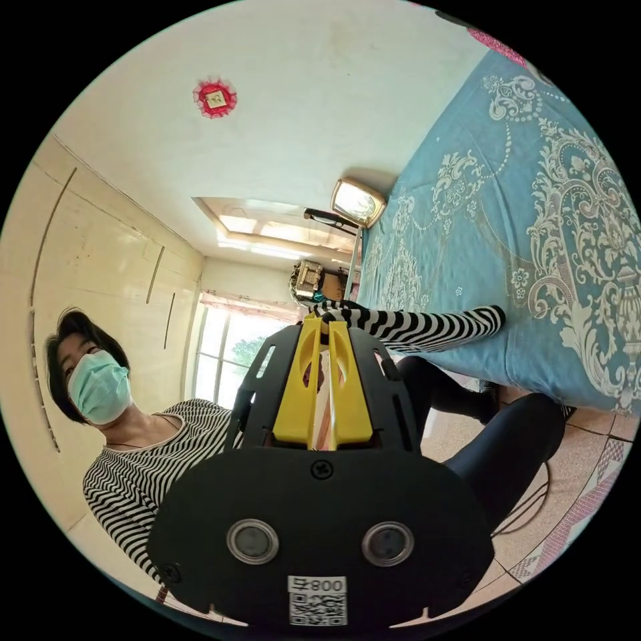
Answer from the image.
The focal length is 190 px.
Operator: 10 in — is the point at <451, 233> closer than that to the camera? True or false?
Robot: false
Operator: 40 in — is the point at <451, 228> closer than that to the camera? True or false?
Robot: true
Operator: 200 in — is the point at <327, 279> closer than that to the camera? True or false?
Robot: true
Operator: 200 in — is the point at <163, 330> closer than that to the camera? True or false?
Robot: true
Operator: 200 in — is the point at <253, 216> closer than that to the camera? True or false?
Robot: true
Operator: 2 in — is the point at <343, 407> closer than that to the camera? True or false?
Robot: false
